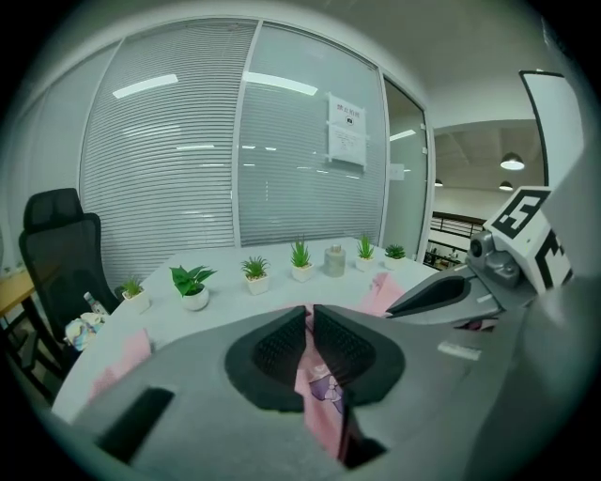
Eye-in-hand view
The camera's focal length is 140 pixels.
Prompt: Give me the depth of the spot at pixel 318,294. Measure in m. Digits only.
Response: 0.337

Prompt: Give me the depth of the spot at pixel 209,222. Measure in m. Digits only.
Response: 0.633

Prompt: Give me the depth of the spot at pixel 322,274. Measure in m. Digits only.
Response: 0.432

Prompt: Give me the depth of the spot at pixel 229,159. Measure in m. Digits only.
Response: 0.599

Prompt: Give me the depth of the spot at pixel 329,314. Measure in m. Digits only.
Response: 0.092

Prompt: Give me the depth of the spot at pixel 348,244. Measure in m. Digits only.
Response: 0.742

Prompt: In this picture, how far from the camera is the spot at pixel 349,196, in m? Digits only.
Response: 0.928

Prompt: I'd like to know the distance between the spot at pixel 209,222 and the spot at pixel 349,196. Measure in m. Digits only.
Response: 0.863

